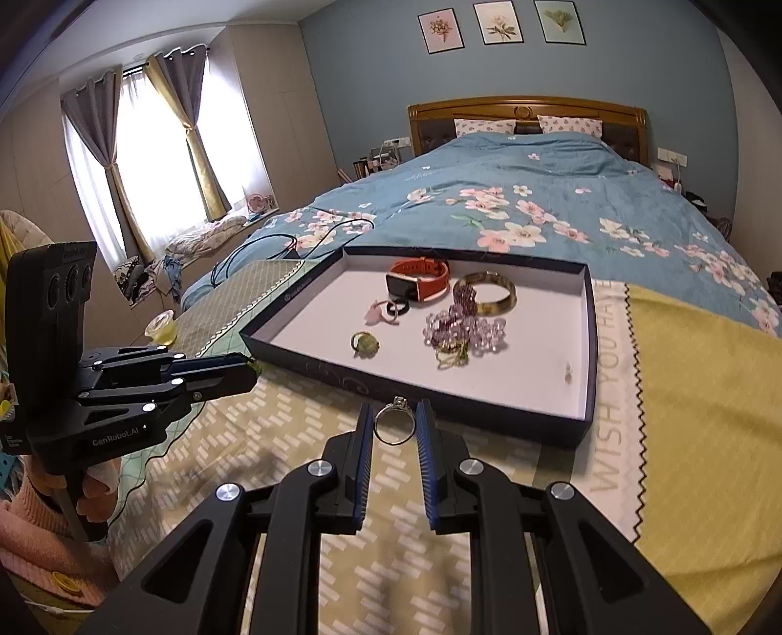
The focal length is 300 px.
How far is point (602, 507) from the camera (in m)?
0.117
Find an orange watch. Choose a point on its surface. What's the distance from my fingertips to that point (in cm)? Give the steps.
Where the fingertips would meet: pixel (395, 420), depth: about 12.9 cm
Orange watch: pixel (403, 283), depth: about 29.6 cm
Ahead = object depth - fingertip depth = 29.6 - 12.9 = 16.7 cm
Right of the fingertips: about 1.0 cm
Down from the fingertips: about -9.1 cm
Total distance = sqrt(ahead^2 + right^2 + down^2) = sqrt(16.7^2 + 1.0^2 + (-9.1)^2) = 19.0 cm
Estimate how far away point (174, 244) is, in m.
1.726
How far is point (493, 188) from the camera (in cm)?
75.1
